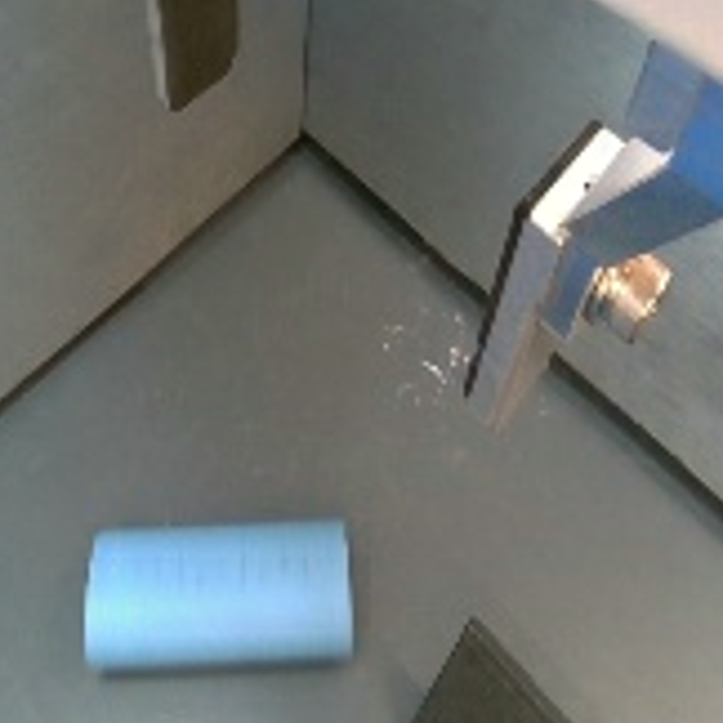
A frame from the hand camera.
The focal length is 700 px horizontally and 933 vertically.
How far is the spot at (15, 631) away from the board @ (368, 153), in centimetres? 25
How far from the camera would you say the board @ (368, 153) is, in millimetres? 389
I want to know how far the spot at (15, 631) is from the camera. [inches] 11
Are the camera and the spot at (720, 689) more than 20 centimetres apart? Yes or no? yes
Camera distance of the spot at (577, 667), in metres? 0.29
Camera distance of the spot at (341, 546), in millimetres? 273
